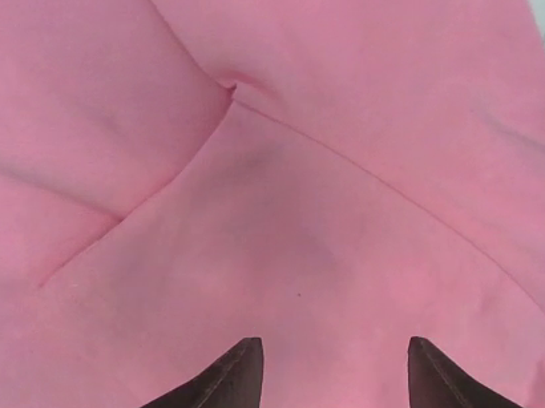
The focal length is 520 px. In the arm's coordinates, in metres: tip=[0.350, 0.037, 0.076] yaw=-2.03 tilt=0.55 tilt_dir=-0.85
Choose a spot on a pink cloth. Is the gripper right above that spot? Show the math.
Pink cloth: at (181, 157)
Where the gripper would land: (299, 273)
Gap right in the image ≈ -0.040 m
Gap up in the image ≈ 0.046 m
Image right, in the arm's axes = (cos(yaw), sin(yaw)) = (cos(-2.03), sin(-2.03)) = (-0.443, -0.896)
Image up, in the arm's axes = (-sin(yaw), cos(yaw)) = (0.896, -0.443)
Move = gap right · image right + gap up · image up = -0.040 · (-0.443, -0.896) + 0.046 · (0.896, -0.443) = (0.059, 0.015) m
Target = tip + move = (0.350, 0.037) + (0.059, 0.015) = (0.409, 0.052) m
Distance to move = √(0.059² + 0.015²) = 0.061 m
Lined up (within 0.02 m)? 0.061 ≥ 0.02, so no
